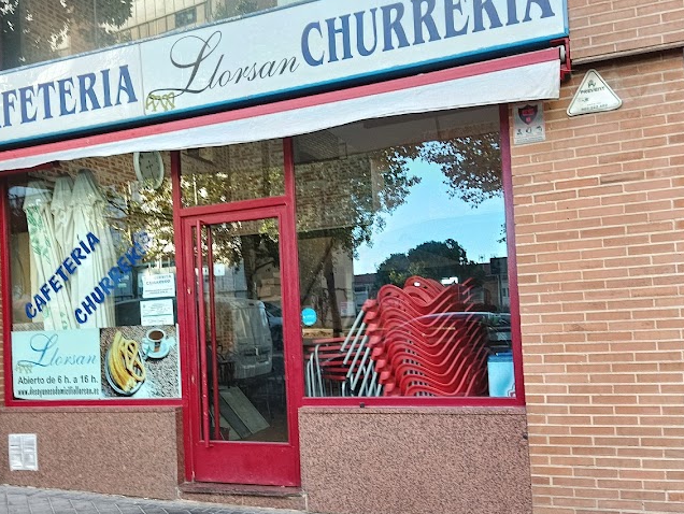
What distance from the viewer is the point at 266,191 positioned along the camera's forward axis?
18.3ft

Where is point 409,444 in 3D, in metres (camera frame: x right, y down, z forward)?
(0.47, 1.31, 4.82)

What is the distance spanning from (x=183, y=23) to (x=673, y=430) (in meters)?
4.82

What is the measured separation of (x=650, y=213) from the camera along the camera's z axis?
176 inches

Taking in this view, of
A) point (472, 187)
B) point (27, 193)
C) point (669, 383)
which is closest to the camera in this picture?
point (669, 383)

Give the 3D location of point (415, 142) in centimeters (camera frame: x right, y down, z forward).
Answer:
(55, -85, 532)

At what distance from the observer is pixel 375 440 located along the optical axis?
16.1 ft

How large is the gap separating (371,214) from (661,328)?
215cm

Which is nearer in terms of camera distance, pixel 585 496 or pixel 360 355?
pixel 585 496

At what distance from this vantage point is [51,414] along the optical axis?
5852mm

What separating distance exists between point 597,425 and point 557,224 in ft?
4.27

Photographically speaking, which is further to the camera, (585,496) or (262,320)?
(262,320)

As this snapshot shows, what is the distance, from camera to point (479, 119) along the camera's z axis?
16.5 feet

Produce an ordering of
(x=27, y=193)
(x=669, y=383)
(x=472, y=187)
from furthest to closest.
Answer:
(x=27, y=193) → (x=472, y=187) → (x=669, y=383)

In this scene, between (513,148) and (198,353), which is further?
(198,353)

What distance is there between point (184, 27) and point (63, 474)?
393 cm

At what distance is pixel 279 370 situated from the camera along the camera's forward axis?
213 inches

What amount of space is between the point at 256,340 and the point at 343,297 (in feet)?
2.68

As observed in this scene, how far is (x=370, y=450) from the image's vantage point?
16.1 ft

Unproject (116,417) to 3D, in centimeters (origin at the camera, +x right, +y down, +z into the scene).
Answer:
(-189, 135, 567)

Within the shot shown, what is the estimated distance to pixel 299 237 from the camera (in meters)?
5.43

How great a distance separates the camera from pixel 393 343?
529cm

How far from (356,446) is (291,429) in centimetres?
59
